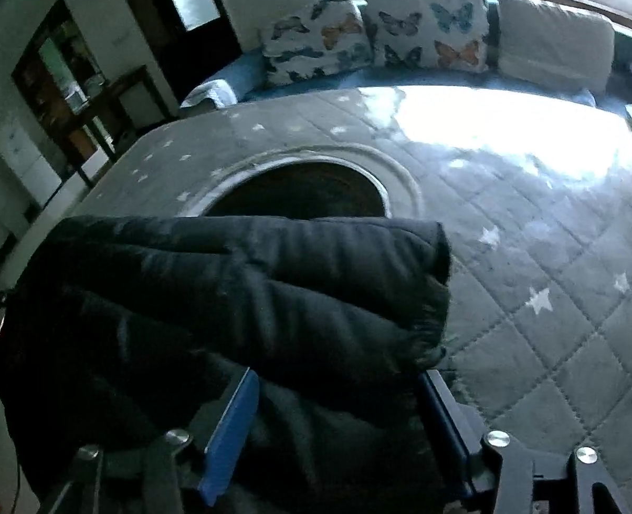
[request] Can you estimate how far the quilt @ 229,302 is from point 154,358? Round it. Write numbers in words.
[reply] Six centimetres
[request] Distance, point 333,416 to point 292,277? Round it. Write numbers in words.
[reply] Eight centimetres
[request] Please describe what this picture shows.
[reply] A folded black padded item lies between two gripper jaws on a grey star-patterned quilted surface, with a blue sofa and cushions in the background of a room.
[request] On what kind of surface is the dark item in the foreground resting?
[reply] It is resting on a grey quilted cover with a pattern of pale stars.
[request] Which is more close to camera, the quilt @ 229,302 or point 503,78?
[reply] The quilt @ 229,302
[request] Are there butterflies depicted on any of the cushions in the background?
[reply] Yes, there are.
